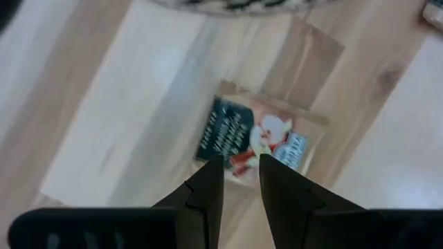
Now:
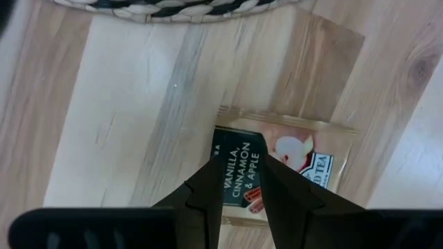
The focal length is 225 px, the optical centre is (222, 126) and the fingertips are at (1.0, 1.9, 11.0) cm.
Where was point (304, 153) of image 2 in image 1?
[284, 131]
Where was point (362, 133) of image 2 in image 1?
[334, 123]
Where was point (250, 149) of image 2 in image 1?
[240, 120]
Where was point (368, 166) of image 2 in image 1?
[337, 152]
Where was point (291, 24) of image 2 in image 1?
[287, 27]
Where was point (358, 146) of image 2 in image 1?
[329, 134]
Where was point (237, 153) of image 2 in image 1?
[229, 122]
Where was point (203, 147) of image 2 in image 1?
[202, 113]
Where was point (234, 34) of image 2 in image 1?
[241, 28]
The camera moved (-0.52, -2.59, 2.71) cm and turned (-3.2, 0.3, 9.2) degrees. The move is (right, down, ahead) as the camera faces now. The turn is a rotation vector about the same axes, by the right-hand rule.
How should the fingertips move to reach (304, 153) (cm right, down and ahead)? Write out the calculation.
Same point in image 1: (284, 131)
Lens distortion: small
Without the rotation = (284, 131) rotated by (3.2, -0.3, -9.2) degrees = (282, 109)
Shift in y = 109 - 153 = -44 px
Pixels from centre = 109 - 126 = -17 px
Depth = (focal length × move down - pixels from centre × move ahead) / shift = (225 × (-2.59) - (-17) × 2.71) / (-44) = (-582.75 - (-46.07)) / (-44) = -536.68 / (-44) = 12.2 cm
Right of the camera = (x - centre x) × depth / focal length = (304 - 222) × 12.2 / 225 = 4.4 cm
Down from the camera = (y - centre y) × depth / focal length = (153 - 126) × 12.2 / 225 = 1.5 cm
From the fingertips = (right, down, depth) - fingertips = (4.4, 1.5, 12.2) - (1.0, 1.9, 11.0) = (3.4, -0.4, 1.2) cm
Between the fingers? maybe
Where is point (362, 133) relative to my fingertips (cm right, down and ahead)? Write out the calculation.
Same point in image 1: (334, 123)
Lens distortion: small
Without the rotation = (334, 123) rotated by (3.2, -0.3, -9.2) degrees = (330, 93)
Shift in y = 93 - 133 = -40 px
Pixels from centre = 93 - 126 = -33 px
Depth = (focal length × move down - pixels from centre × move ahead) / shift = (225 × (-2.59) - (-33) × 2.71) / (-40) = (-582.75 - (-89.43)) / (-40) = -493.32 / (-40) = 12.3 cm
Right of the camera = (x - centre x) × depth / focal length = (362 - 222) × 12.3 / 225 = 7.7 cm
Down from the camera = (y - centre y) × depth / focal length = (133 - 126) × 12.3 / 225 = 0.4 cm
From the fingertips = (right, down, depth) - fingertips = (7.7, 0.4, 12.3) - (1.0, 1.9, 11.0) = (6.7, -1.5, 1.3) cm
Between the fingers? no
